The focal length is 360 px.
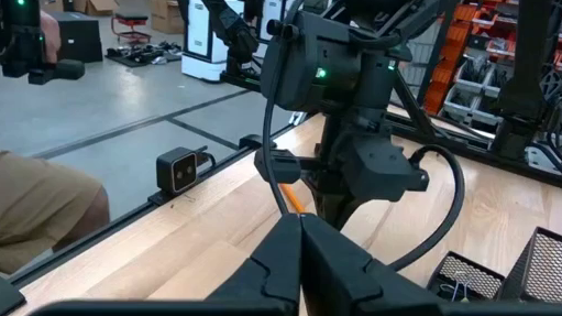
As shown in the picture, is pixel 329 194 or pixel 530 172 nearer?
pixel 329 194

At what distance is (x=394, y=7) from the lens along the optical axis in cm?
29.5

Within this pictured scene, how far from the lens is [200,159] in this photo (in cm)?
47.6

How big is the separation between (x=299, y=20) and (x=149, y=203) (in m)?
0.280

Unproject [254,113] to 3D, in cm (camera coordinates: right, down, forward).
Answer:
(-22.0, -35.5, 290.5)

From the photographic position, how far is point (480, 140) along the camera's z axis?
0.702 meters

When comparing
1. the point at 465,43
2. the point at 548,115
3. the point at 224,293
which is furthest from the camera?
the point at 465,43

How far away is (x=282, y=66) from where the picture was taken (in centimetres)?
28.8

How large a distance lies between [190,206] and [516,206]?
47.0 centimetres

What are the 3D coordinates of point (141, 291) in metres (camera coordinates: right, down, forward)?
(-0.127, 0.121, 0.312)

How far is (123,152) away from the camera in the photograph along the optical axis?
81.71 inches

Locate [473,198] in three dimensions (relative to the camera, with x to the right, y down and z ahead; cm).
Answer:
(28.6, 6.1, 54.2)

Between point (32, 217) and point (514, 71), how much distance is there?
865mm

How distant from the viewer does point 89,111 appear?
250.4 cm

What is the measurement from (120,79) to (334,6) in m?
3.285

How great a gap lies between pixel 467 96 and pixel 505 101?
1.732 metres

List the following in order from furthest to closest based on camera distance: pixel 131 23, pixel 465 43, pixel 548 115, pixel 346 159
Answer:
pixel 131 23
pixel 465 43
pixel 548 115
pixel 346 159

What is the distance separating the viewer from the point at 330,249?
3.07 inches

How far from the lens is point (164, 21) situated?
4.644 metres

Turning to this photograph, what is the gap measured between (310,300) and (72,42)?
3946 mm

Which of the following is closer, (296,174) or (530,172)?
(296,174)

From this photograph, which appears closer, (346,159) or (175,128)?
(346,159)

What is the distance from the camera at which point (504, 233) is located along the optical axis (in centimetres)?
47.3
